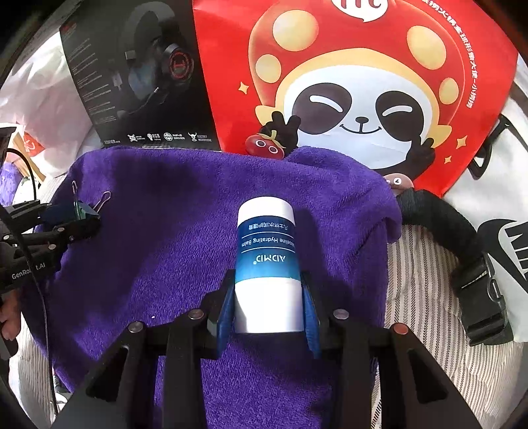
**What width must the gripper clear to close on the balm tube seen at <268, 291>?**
Approximately 1.3 inches

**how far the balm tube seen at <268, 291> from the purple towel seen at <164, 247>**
Approximately 3.7 inches

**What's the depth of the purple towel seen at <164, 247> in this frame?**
Approximately 5.5 inches

